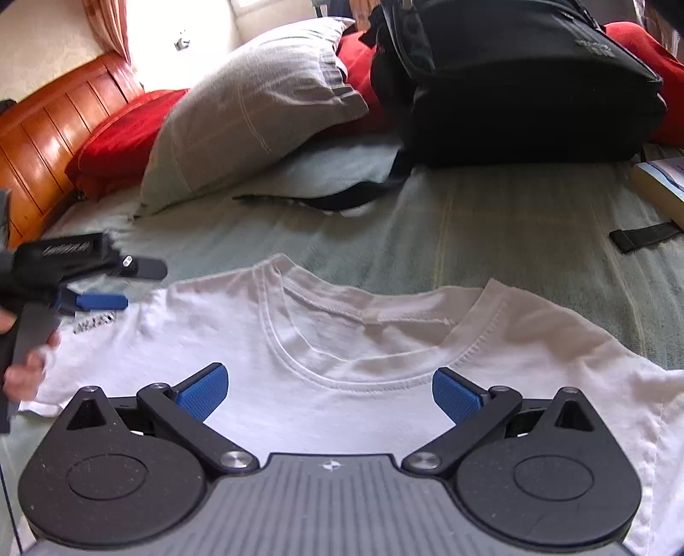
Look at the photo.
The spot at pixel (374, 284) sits 235 millimeters from the camera.
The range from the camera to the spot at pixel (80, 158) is 676 millimeters.
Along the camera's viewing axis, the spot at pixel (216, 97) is 414 millimeters out.
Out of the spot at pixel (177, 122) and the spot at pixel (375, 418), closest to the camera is the spot at pixel (375, 418).
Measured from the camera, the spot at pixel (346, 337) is 208 millimeters away.
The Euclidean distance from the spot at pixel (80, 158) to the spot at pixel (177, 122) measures 554 millimeters.
